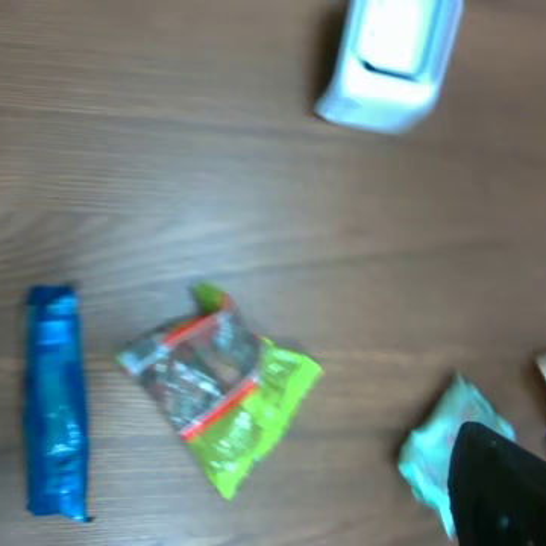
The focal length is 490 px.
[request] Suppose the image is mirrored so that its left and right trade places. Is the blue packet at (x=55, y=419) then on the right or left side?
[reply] right
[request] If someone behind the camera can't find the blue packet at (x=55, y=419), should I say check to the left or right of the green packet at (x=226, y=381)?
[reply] left
